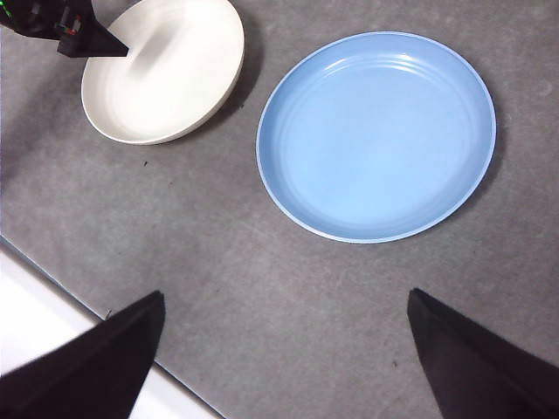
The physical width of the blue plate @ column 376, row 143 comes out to 197 millimeters.
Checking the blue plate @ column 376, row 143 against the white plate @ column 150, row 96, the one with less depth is the blue plate.
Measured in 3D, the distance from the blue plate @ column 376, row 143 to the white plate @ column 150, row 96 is 259 millimeters.
